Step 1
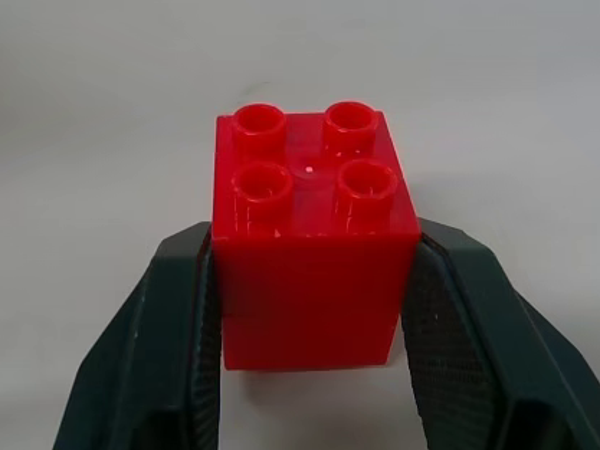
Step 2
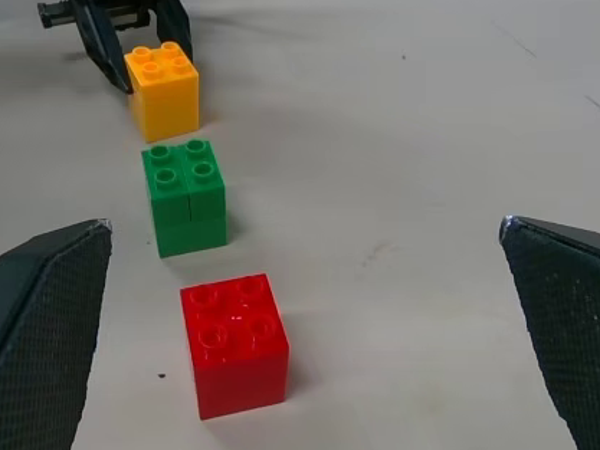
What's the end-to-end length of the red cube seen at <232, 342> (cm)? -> The longest side of the red cube seen at <232, 342> is approximately 4.5 centimetres.
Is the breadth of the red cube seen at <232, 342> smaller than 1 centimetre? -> No
